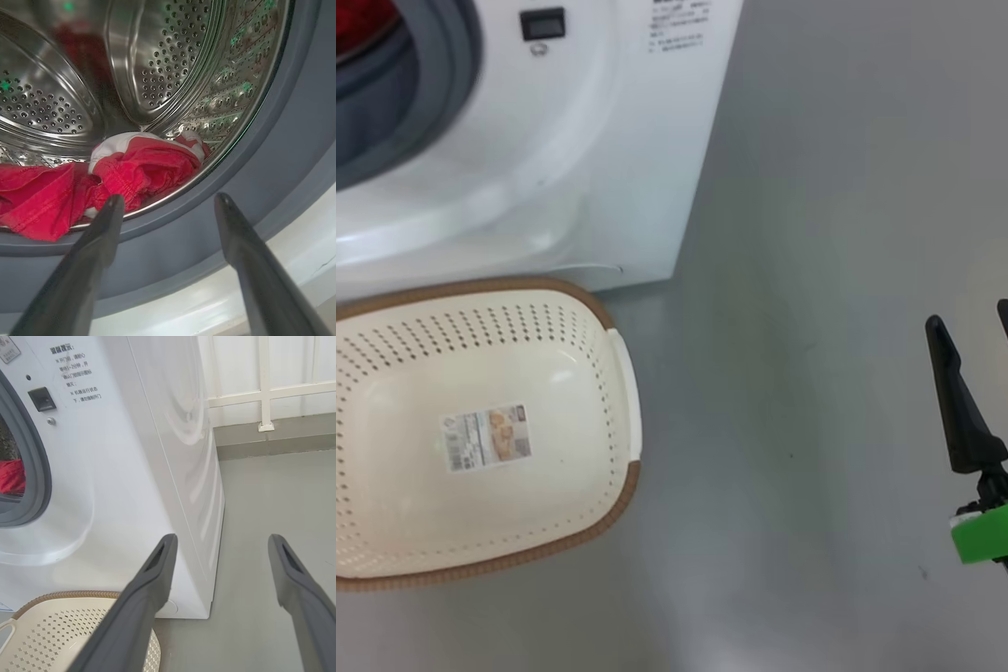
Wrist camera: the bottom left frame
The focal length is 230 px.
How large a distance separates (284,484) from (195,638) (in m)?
0.604

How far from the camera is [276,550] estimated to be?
0.088 m

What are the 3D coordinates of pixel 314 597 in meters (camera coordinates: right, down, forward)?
(0.044, 0.028, 0.061)

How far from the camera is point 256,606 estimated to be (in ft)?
1.494

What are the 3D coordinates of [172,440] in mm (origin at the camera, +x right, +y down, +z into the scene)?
(8, -88, 331)

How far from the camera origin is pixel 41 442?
0.304 m

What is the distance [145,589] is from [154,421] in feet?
0.777

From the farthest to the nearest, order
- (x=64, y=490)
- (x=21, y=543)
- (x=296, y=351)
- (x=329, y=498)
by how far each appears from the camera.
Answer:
(x=296, y=351)
(x=329, y=498)
(x=21, y=543)
(x=64, y=490)

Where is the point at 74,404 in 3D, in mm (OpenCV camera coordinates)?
(-85, -91, 238)

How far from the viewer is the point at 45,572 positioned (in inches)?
17.84

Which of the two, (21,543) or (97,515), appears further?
(21,543)

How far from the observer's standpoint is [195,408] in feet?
1.541

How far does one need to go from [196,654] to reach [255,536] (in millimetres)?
342

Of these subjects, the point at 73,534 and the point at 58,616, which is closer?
the point at 73,534

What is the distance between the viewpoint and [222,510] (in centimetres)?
71.4

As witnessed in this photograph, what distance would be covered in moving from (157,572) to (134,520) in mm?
235

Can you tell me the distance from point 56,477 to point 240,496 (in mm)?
614

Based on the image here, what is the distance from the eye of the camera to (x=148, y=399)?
0.268 m

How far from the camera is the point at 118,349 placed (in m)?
0.221

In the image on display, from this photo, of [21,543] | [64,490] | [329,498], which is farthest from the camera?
[329,498]

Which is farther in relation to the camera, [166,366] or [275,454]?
[275,454]

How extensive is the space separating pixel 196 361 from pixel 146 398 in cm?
32.8

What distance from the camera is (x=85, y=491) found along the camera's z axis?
322 millimetres
